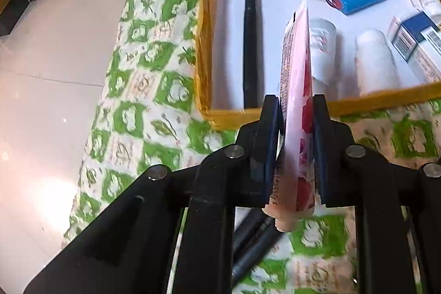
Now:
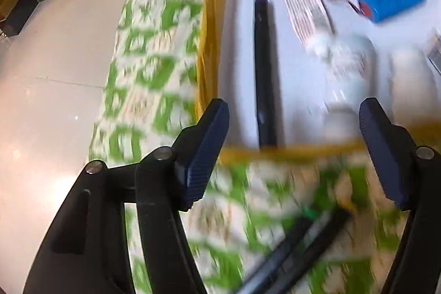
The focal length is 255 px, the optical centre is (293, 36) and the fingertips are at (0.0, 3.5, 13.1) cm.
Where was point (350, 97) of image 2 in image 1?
[318, 69]
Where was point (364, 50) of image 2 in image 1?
[325, 31]
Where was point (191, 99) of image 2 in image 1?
[188, 75]
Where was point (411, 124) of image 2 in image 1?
[371, 93]
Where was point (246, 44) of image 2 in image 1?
[236, 30]
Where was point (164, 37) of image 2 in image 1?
[164, 27]
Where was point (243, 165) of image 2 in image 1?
[231, 128]
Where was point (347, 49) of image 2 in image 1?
[311, 32]
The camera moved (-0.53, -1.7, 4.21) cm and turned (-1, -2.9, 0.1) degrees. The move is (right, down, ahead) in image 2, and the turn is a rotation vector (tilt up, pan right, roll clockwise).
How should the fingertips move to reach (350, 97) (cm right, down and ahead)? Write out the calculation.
Match in image 1: (318, 69)
Lens distortion: too large to triangulate
Depth ≈ 16.0 cm
Right of the camera ≈ 3.7 cm
Down from the camera ≈ 4.0 cm
Offset = (right, down, depth) − fingertips = (3.7, 4.0, 16.0) − (0.0, 3.5, 13.1) = (3.7, 0.5, 2.9) cm
Between the fingers? no
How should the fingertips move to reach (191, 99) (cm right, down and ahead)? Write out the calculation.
Match in image 1: (188, 75)
Lens distortion: noticeable, but triangulation still works here
With the camera's turn undone = (188, 75) rotated by (1, 2.9, -0.1) degrees = (203, 70)
Disparity in y = 70 − 99 = -29 px
Pixels from centre = 70 − 36 = 34 px
Depth = (focal length × move down − pixels from centre × move ahead) / disparity = (255 × (-1.7) − 34 × 4.21) / (-29) = (-433.5 − 143.14) / (-29) = -576.64 / (-29) = 19.9 cm
Right of the camera ≈ -8.6 cm
Down from the camera ≈ 5.3 cm
Offset = (right, down, depth) − fingertips = (-8.6, 5.3, 19.9) − (0.0, 3.5, 13.1) = (-8.6, 1.8, 6.8) cm
Between the fingers? no
